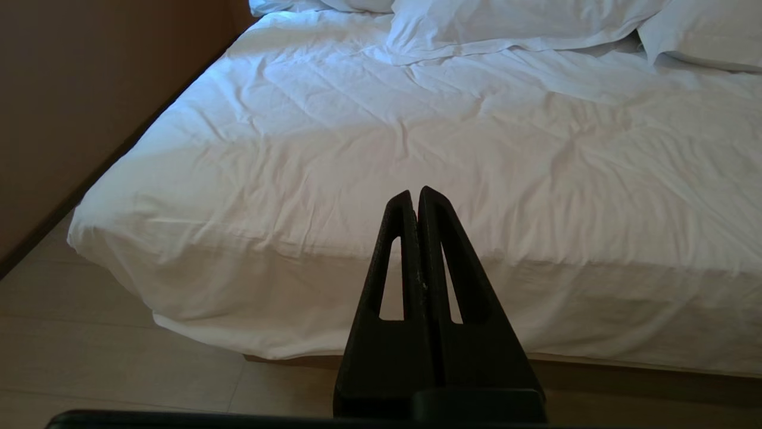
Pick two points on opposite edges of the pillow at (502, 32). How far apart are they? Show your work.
True span ≈ 61.4 cm
Endpoints: (390, 32), (630, 32)
Span in pixels = 630 − 390 = 240 px
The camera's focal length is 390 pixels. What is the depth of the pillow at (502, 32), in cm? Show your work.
Depth = focal length × true span / span in pixels = 390 × 61.4 / 240 = 99.8 cm
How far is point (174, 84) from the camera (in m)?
2.164
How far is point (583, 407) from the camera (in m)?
0.899
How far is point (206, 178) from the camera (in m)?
0.650
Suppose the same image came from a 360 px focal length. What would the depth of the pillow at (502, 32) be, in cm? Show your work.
Depth = focal length × true span / span in pixels = 360 × 61.4 / 240 = 92.1 cm
